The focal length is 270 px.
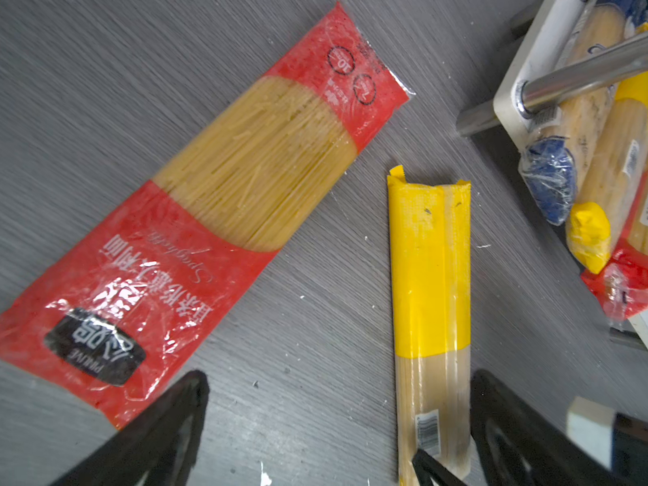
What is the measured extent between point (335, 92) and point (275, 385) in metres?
0.203

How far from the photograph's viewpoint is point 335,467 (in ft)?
0.759

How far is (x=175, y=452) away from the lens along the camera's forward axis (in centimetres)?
8.7

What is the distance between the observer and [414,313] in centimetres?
22.3

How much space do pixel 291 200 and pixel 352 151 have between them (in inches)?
2.34

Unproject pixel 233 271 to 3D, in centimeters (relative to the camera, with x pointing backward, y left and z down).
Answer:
(-16.2, 5.3, 1.6)

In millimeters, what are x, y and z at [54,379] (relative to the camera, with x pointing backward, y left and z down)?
(-134, 126, 59)

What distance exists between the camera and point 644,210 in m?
0.257

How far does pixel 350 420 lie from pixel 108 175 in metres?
0.244

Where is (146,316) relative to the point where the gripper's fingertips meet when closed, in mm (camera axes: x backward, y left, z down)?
(-50, 95, -12)

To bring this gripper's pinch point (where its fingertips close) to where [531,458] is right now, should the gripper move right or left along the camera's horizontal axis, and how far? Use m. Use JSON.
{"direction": "right", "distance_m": 0.044}

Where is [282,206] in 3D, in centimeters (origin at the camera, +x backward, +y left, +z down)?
(-17.6, 2.6, -2.3)

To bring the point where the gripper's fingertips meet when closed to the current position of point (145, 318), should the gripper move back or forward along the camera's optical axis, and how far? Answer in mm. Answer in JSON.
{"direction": "forward", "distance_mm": 50}

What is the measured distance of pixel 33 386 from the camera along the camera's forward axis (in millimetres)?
156

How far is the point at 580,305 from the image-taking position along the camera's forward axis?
0.400 meters

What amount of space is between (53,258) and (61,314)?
1.55 inches

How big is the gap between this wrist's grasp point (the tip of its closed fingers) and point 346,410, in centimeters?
16.3

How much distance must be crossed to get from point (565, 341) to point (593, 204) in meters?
0.269

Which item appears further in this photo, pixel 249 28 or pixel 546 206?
pixel 546 206

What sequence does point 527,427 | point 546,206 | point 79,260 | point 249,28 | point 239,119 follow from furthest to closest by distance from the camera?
point 546,206, point 249,28, point 239,119, point 79,260, point 527,427

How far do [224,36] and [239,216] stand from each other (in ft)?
0.399

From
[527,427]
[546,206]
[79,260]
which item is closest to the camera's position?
[527,427]

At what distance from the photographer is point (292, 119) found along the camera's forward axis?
0.177 m

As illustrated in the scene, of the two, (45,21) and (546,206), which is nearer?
(45,21)

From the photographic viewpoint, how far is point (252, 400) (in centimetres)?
20.0

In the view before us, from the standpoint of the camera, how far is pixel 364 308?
0.776 ft
